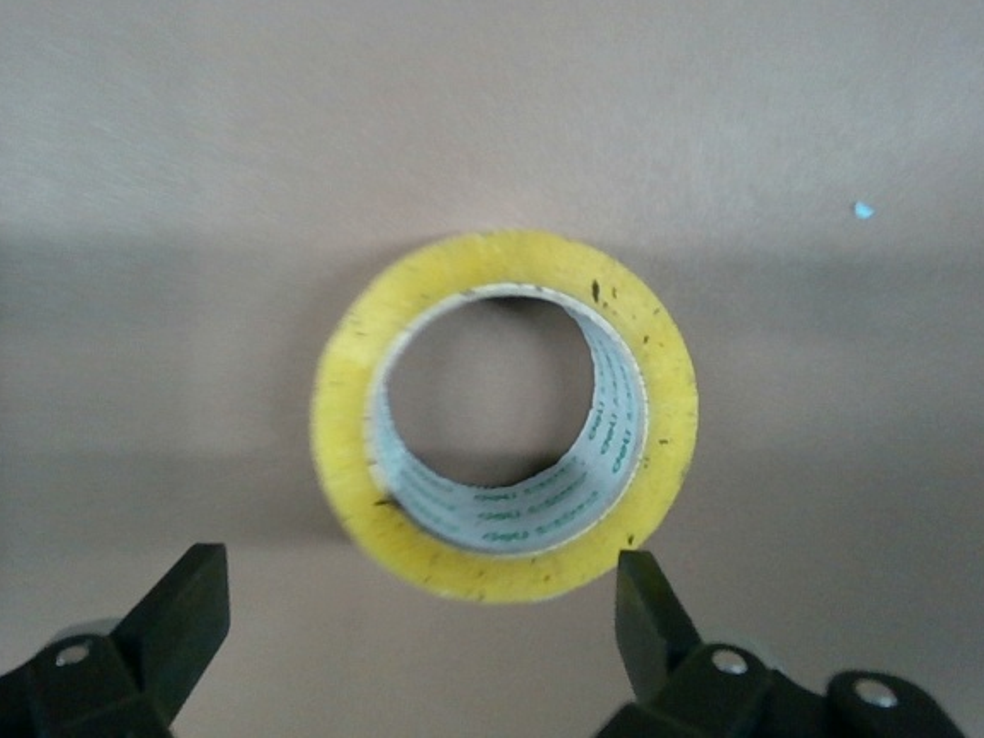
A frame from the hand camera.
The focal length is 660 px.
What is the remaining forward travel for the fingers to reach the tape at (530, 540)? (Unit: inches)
1.4 inches.

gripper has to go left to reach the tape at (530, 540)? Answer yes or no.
no

